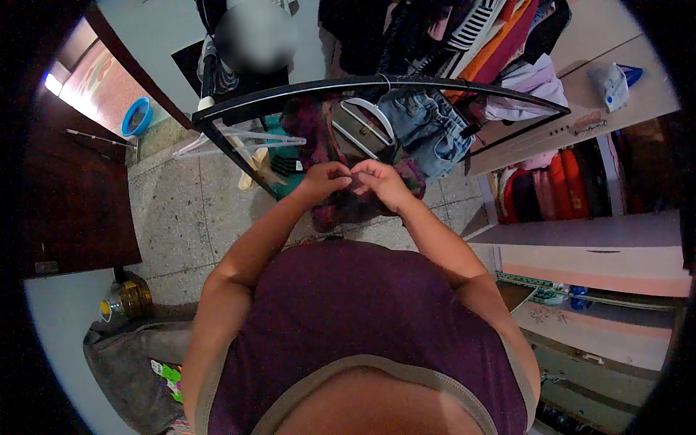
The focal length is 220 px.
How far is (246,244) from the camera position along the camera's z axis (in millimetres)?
352

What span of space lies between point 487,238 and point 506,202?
1.164 feet

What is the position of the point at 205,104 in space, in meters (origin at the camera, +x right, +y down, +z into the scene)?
(-0.292, -0.218, 0.310)

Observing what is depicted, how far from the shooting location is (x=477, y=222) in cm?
169.1

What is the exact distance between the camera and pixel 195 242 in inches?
46.81

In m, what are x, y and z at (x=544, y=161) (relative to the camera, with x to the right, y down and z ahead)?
(1.244, -0.385, 1.074)

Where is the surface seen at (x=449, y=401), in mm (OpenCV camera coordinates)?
(76, 152, 127)

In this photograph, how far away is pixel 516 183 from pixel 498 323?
1651 mm

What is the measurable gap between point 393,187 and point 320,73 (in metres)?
1.078

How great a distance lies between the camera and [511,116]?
2.673 feet

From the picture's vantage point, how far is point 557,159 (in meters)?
1.047

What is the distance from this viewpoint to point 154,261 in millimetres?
1069

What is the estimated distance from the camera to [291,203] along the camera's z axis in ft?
1.312

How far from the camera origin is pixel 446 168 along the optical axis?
0.643m

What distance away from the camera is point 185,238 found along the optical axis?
1.159m

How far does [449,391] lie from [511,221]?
176.3 centimetres
